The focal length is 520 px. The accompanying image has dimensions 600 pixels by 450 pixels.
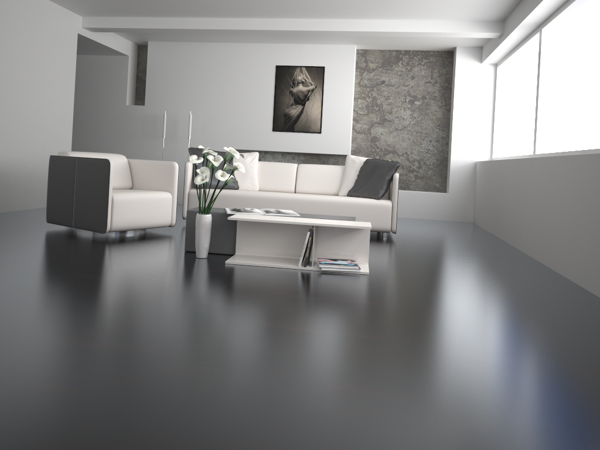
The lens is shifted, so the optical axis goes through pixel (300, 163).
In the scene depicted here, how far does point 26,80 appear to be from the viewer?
5.87m

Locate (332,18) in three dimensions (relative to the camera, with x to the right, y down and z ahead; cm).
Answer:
(40, -177, 631)

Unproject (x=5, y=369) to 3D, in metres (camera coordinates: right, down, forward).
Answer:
(-0.94, 0.66, 1.65)

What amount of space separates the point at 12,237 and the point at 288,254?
87.3 inches

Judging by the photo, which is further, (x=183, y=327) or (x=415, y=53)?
(x=415, y=53)

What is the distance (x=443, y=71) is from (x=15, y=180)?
5.88 metres

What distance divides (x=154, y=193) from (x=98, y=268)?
1490 millimetres

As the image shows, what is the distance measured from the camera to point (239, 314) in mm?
2369

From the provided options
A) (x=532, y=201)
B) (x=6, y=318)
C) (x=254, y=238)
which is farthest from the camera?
(x=532, y=201)

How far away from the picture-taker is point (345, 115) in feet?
25.1

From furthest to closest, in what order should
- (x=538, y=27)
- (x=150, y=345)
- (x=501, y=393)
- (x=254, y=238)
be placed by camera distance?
(x=538, y=27), (x=254, y=238), (x=150, y=345), (x=501, y=393)

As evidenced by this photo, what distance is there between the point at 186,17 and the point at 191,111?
5.82ft

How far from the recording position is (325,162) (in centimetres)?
796

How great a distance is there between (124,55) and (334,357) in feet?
24.1

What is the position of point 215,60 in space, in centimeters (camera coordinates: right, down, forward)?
(-130, -159, 796)

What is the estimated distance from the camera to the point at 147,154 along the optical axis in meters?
8.11

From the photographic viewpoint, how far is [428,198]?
7.45 metres

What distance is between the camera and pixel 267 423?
4.57 ft

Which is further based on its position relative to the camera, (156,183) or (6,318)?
(156,183)

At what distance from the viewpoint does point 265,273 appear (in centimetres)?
325

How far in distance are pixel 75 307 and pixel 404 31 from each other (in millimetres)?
5023

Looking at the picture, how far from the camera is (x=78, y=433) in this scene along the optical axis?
4.24 feet

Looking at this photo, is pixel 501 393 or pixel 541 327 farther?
pixel 541 327
